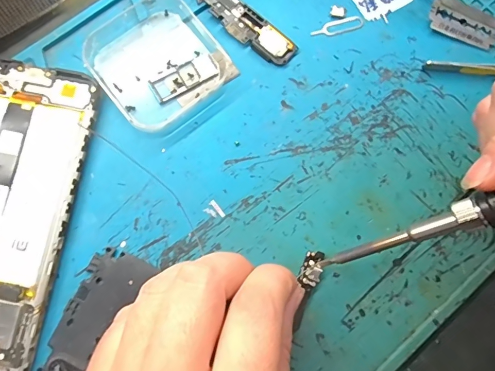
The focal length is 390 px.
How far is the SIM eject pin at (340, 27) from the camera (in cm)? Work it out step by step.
Edges: (310, 33), (363, 21)
Physical size ~ 3.2 cm
Apparent size = sqrt((363 - 310)**2 + (33 - 21)**2) = 54 px
Distance from the camera = focal length * physical size / apparent size = 390 * 3.2 / 54 = 23.1 cm
